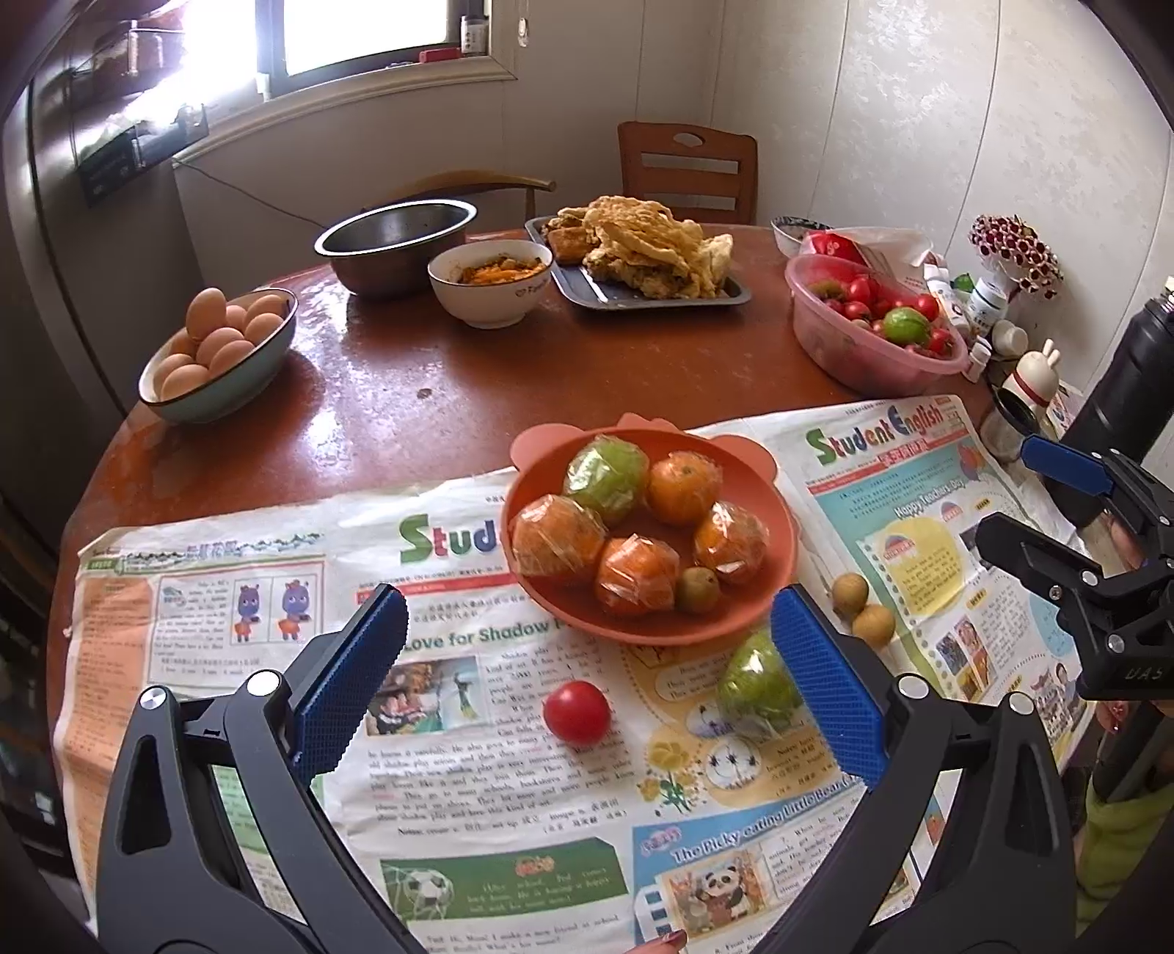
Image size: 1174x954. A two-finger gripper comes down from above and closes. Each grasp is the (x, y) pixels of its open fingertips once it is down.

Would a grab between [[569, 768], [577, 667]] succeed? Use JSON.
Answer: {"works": true}

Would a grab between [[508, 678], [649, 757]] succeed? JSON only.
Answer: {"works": true}

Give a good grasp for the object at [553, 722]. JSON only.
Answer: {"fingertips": [[522, 707], [633, 727]]}

